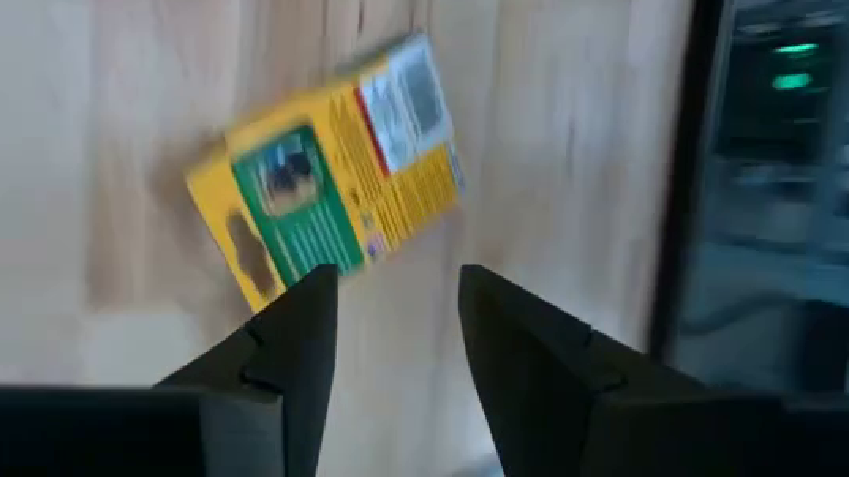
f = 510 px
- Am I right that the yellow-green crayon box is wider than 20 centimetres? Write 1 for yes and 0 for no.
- 0
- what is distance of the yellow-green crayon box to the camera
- 18.4 centimetres
